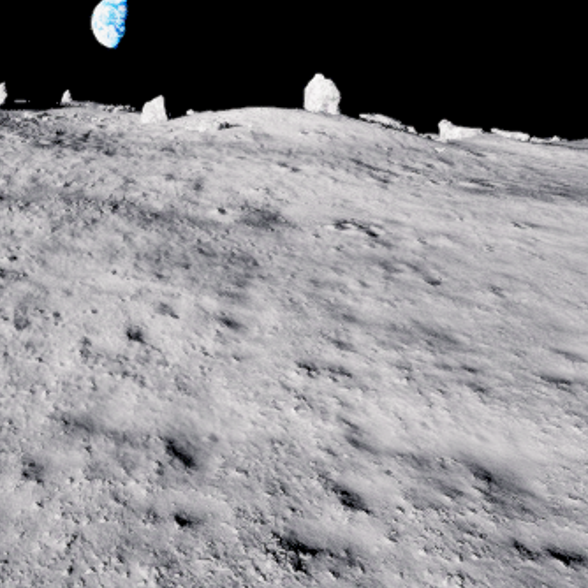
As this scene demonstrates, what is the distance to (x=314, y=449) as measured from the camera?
26.5 feet

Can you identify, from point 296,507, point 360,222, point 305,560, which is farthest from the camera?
point 360,222

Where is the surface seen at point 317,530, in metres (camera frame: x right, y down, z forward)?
(0.24, 2.65, 6.57)

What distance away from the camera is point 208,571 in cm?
592

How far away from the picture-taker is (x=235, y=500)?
22.9ft

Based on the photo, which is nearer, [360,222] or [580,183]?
[360,222]

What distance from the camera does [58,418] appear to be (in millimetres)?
8539

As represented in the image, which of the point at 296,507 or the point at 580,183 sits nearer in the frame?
the point at 296,507

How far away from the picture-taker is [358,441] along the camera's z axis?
831cm

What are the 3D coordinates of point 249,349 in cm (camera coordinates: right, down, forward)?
(-89, 103, 1078)

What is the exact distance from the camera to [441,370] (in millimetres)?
10213

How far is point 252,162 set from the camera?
30168 millimetres

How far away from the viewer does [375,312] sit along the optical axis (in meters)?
12.5

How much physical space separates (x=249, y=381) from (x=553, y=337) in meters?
6.13

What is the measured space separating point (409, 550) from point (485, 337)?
5984 mm

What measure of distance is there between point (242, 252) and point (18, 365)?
7499mm

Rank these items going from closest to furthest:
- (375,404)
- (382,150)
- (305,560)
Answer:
(305,560) < (375,404) < (382,150)

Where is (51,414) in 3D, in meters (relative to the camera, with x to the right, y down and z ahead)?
(-3.78, 1.86, 8.62)

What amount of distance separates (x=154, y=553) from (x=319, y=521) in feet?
6.21

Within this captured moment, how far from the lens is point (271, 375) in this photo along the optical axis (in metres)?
9.91

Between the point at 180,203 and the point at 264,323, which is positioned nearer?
the point at 264,323

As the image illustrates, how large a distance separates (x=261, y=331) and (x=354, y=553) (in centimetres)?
573

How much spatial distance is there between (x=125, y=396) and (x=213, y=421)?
1.64 m
